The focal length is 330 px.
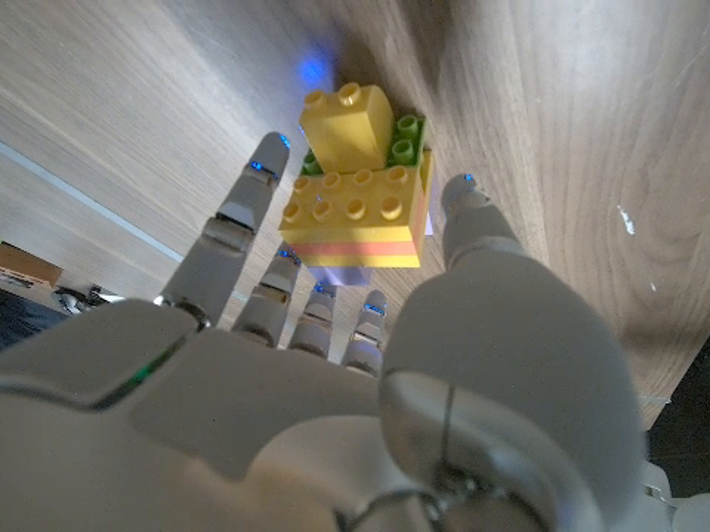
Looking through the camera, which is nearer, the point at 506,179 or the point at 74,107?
the point at 506,179

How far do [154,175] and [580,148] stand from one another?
27.7 centimetres

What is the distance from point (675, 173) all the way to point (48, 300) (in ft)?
4.057

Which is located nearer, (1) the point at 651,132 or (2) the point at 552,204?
(1) the point at 651,132

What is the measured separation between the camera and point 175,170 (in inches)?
9.56

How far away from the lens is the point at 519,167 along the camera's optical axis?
0.173 metres

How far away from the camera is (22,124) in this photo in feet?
0.786

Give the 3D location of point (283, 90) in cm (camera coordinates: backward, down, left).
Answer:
(-16.9, -8.2, 3.6)

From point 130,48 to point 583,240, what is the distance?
0.275 m

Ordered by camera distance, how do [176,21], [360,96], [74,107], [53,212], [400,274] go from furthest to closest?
[53,212], [400,274], [74,107], [176,21], [360,96]

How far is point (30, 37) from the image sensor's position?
17.9 cm

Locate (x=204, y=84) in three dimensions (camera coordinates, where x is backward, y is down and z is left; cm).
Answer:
(-17.7, -8.8, 7.8)

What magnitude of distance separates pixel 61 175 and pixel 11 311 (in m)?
1.364

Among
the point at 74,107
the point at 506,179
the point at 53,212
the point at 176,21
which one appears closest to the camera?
the point at 176,21

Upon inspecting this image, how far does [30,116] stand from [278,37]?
0.201 meters

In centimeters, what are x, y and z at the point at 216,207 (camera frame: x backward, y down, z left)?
(-27.0, -4.3, 11.1)

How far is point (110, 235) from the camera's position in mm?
360

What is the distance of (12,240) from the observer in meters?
0.440

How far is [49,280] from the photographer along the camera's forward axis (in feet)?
2.112

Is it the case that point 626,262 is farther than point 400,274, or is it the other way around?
point 400,274

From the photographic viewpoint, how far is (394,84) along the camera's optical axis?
153mm

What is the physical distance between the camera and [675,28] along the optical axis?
0.112 m

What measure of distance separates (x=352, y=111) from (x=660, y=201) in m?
0.173
